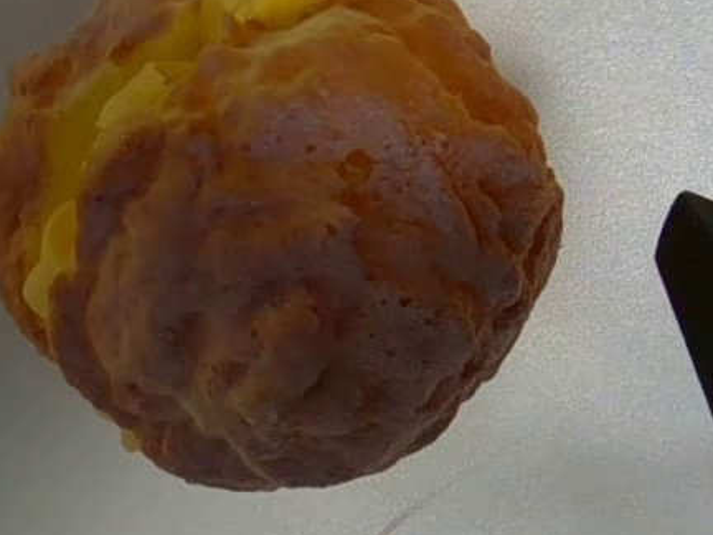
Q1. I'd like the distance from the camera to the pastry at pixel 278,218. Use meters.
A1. Looks like 0.117 meters.

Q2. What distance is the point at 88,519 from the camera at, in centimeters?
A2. Approximately 19.0 centimeters.

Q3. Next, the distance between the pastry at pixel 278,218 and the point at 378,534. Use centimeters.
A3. Around 9.2 centimeters.

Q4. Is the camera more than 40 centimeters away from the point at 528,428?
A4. No

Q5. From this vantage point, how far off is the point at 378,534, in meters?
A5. The camera is 0.192 meters from the point at 378,534.

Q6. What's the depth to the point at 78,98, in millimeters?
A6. Roughly 128 millimeters.

